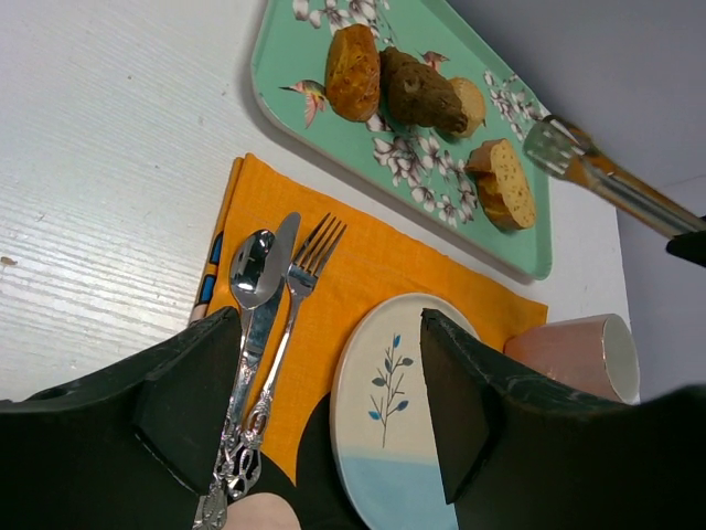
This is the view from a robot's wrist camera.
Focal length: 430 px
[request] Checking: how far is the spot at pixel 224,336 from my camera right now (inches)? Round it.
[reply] Around 5 in
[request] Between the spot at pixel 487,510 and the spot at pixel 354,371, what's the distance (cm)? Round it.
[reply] Around 25 cm
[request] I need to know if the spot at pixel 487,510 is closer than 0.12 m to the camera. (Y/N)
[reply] Y
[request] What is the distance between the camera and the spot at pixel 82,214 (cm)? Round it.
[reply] Around 25 cm
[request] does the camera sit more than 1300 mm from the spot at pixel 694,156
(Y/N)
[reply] N
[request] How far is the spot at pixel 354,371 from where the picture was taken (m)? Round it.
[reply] Around 0.33 m
